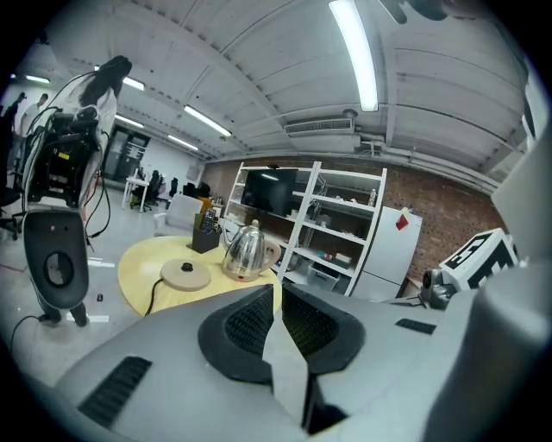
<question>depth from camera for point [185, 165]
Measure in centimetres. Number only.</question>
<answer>508.1</answer>
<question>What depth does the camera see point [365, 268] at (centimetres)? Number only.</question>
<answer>136.6</answer>
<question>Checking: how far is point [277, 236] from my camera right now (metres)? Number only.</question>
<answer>2.475</answer>
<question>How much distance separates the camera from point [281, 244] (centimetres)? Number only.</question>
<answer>204.6</answer>
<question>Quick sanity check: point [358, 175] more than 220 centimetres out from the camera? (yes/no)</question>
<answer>no</answer>
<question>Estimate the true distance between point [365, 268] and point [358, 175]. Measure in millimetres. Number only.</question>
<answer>1209</answer>
